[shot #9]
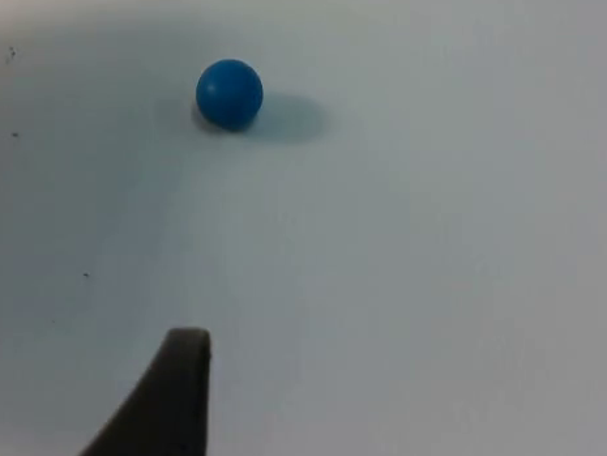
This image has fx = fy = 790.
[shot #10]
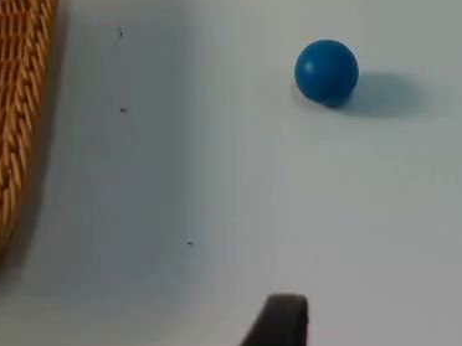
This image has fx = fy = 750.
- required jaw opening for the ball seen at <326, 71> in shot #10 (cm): 4
